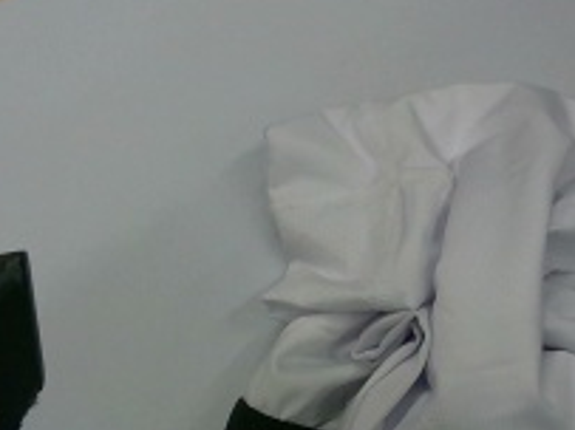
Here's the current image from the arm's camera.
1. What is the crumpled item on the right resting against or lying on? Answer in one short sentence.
The crumpled fabric is on a plain, pale grey surface.
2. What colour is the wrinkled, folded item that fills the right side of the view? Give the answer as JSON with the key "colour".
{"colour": "white"}
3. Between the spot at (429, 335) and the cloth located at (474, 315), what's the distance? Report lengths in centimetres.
1.4 centimetres.
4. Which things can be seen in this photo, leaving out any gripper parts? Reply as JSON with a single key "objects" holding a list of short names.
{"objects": ["crumpled fabric", "plain flat surface"]}
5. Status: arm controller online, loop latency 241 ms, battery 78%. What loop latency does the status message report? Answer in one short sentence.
The reported loop latency is 241 ms.
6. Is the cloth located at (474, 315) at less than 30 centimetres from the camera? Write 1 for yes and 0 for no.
1
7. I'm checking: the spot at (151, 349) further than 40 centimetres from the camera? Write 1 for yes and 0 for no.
0
